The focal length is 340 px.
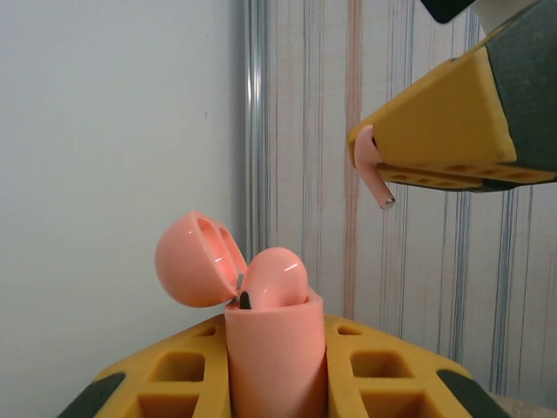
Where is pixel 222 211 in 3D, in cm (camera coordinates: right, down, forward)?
(-13.8, 0.6, 88.6)

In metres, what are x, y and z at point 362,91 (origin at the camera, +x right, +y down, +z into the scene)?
(0.189, -0.256, 0.739)

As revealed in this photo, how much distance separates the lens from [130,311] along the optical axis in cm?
66.4

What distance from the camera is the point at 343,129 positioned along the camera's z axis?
77.1 cm

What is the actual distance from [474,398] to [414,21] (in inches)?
30.64

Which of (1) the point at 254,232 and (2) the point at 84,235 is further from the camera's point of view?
(1) the point at 254,232

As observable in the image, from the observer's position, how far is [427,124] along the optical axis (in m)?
0.11

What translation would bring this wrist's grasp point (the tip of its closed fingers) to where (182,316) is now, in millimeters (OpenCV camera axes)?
(-217, 214, 692)

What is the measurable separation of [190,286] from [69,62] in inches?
23.77

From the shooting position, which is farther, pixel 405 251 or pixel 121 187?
pixel 405 251

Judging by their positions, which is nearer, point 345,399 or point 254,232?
point 345,399

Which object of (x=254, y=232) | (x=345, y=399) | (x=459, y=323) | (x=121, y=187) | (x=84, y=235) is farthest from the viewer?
(x=254, y=232)

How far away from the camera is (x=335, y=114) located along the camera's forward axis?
776 millimetres

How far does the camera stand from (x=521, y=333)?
24.93 inches

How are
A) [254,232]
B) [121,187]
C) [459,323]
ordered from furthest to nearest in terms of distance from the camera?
[254,232] → [459,323] → [121,187]

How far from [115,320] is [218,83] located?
58.3 cm

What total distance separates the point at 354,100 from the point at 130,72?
460mm

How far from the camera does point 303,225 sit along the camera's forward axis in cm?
84.7

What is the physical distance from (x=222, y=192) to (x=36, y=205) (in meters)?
0.43

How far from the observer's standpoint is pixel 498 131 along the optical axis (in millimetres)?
99

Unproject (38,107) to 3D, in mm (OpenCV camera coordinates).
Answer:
(-354, -151, 504)

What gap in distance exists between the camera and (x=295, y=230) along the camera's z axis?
0.86 meters

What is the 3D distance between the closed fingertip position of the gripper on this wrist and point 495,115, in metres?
0.09

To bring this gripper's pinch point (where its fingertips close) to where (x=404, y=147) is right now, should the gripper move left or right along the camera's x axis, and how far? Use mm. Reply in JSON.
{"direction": "right", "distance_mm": 41}

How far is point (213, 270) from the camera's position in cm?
8.2

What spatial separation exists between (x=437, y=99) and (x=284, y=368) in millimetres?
90

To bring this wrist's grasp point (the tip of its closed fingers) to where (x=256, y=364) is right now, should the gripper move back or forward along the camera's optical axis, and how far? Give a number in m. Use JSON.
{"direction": "back", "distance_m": 0.025}
